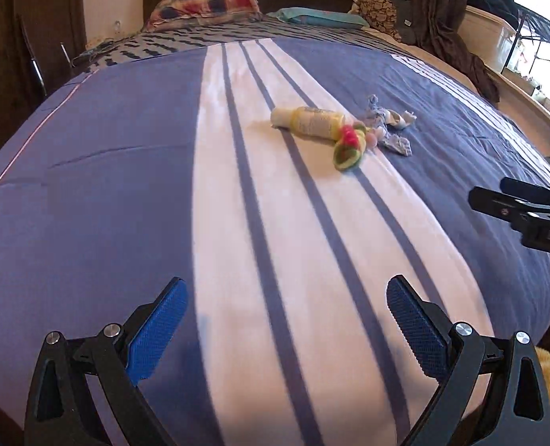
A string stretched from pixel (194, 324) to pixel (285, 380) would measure 6.2 cm.
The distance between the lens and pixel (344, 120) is 23.3 cm.
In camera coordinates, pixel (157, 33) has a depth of 88.9 cm.
